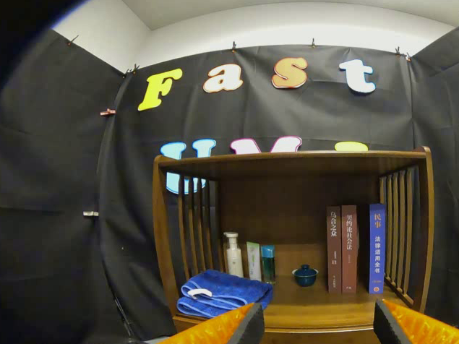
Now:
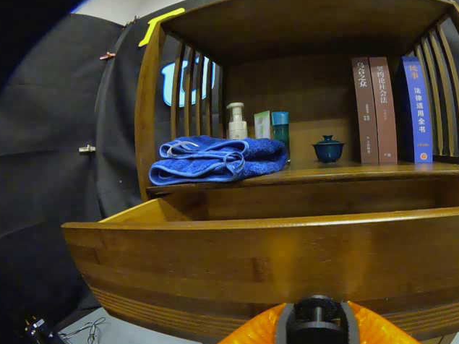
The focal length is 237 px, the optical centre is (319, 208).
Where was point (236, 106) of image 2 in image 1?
[231, 236]
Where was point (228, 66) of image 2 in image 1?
[222, 180]
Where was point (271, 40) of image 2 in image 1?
[260, 174]
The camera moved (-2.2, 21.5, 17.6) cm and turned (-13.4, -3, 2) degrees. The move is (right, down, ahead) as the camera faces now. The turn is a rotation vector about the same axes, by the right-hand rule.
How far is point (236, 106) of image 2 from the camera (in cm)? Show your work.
Match in image 1: (231, 236)
Lens distortion: too large to triangulate
Estimated depth ≈ 47.1 cm
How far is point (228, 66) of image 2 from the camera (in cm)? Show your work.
Match in image 1: (222, 180)
Lens distortion: too large to triangulate
Estimated depth ≈ 53.1 cm
